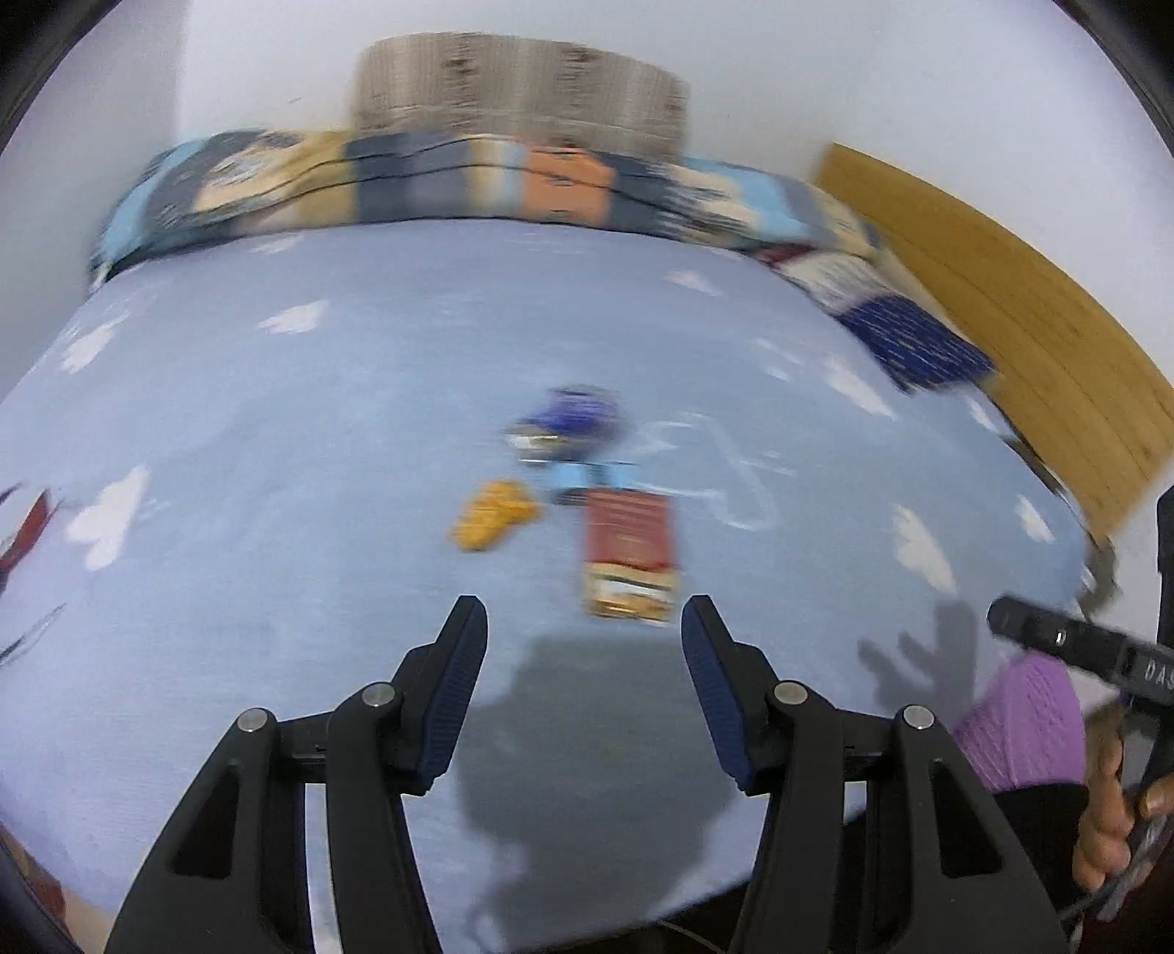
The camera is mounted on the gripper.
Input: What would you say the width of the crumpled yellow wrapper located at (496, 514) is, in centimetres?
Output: Roughly 3.1 cm.
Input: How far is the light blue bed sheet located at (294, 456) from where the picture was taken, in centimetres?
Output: Roughly 26.7 cm.
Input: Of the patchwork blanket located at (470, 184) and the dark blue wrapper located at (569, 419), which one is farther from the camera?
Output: The patchwork blanket.
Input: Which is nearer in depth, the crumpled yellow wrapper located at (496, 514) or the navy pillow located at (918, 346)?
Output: The crumpled yellow wrapper.
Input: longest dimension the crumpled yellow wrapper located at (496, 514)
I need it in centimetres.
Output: Roughly 5.5 cm.
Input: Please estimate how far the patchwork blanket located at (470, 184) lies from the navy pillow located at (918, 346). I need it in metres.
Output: Roughly 0.845 m.
